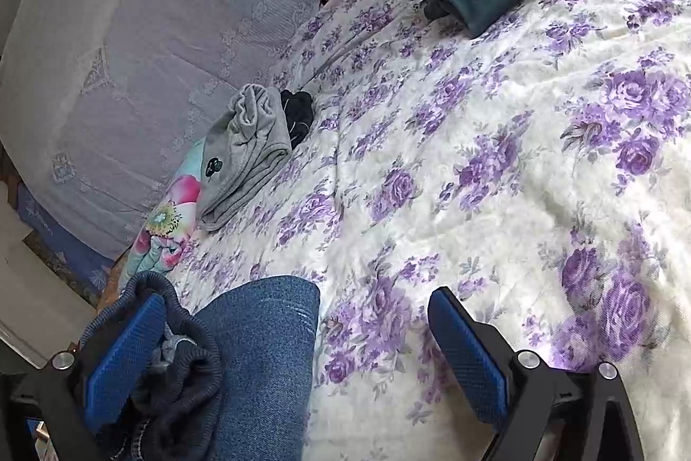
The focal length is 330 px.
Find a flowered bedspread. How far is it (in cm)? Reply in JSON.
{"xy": [536, 167], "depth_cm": 11.4}
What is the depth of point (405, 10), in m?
0.464
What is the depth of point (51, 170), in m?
1.068
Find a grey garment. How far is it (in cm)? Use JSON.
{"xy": [247, 146], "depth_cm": 51.2}
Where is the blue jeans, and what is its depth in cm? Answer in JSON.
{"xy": [262, 325], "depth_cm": 15.7}
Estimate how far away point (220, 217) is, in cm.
57.3
